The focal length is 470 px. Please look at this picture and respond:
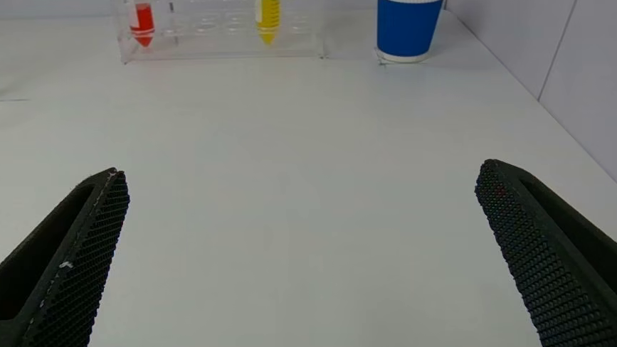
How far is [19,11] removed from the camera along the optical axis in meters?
0.655

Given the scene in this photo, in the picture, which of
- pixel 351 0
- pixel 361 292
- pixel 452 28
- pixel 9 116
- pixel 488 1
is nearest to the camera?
pixel 361 292

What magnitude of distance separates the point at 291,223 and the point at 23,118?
294 millimetres

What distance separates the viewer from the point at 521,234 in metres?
0.105

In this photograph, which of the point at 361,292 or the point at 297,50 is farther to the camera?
the point at 297,50

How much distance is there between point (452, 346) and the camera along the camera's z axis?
0.242 meters

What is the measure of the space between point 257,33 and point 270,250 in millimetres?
337

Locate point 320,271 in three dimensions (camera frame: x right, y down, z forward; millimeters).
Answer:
(7, 60, 281)

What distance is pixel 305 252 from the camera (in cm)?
29.4

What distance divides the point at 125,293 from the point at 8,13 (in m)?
0.603

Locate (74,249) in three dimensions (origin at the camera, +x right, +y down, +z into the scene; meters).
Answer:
(-0.047, 0.015, 0.088)

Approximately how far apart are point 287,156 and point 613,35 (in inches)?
10.17

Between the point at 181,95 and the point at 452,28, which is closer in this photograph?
the point at 181,95

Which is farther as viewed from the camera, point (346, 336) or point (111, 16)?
point (111, 16)

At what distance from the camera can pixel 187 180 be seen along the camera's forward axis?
35.0 centimetres

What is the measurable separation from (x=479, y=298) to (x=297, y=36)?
39.6cm

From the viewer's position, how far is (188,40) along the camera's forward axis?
55.9 centimetres

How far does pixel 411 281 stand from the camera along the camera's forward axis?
0.907 ft

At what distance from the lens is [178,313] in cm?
25.1

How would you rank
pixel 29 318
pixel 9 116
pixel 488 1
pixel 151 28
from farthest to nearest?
1. pixel 488 1
2. pixel 151 28
3. pixel 9 116
4. pixel 29 318

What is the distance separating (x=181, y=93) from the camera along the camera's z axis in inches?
18.37

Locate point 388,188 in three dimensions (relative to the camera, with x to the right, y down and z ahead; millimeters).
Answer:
(58, 12, 349)

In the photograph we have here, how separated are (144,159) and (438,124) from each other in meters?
0.257
